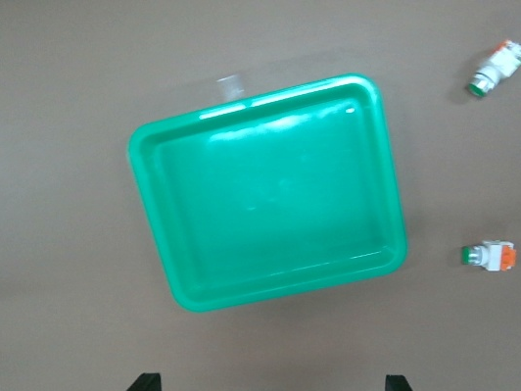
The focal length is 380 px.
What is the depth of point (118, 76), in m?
0.512
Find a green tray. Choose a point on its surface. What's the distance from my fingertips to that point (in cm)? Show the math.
Where the fingertips would meet: pixel (275, 383), depth ≈ 16.4 cm
Green tray: pixel (266, 294), depth ≈ 55.9 cm
Forward = object depth − fingertip depth = 55.9 − 16.4 = 39.5 cm
Right of the fingertips ≈ -3.7 cm
Down from the fingertips ≈ 1.9 cm
Straight-line distance = √(forward² + right² + down²) = √(39.5² + (-3.7)² + 1.9²) = 39.7 cm
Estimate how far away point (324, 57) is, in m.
0.499
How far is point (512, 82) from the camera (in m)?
0.500
